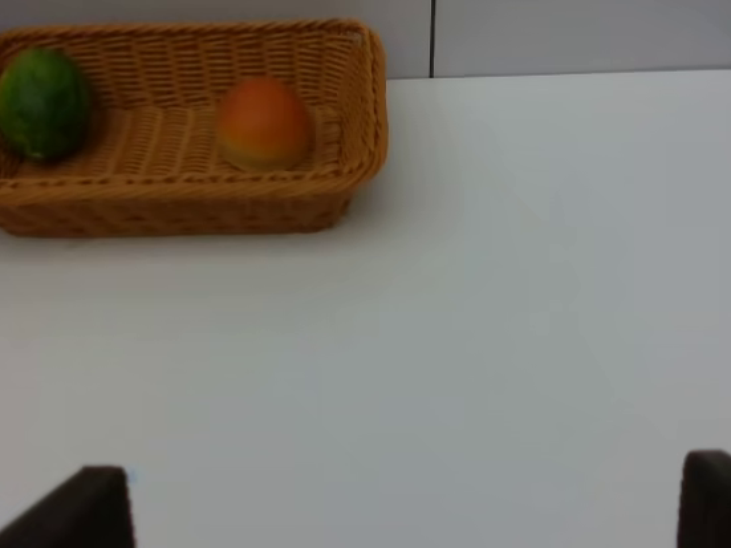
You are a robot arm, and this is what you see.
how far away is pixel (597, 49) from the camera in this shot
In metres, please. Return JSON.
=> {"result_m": 0.66}
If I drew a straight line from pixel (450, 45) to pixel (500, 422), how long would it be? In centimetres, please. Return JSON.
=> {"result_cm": 35}
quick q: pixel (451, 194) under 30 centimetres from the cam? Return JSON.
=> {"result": false}
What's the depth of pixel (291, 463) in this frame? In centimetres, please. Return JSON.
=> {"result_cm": 42}
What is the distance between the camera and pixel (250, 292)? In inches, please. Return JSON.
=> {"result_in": 20}
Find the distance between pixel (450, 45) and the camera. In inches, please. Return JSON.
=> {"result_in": 26}
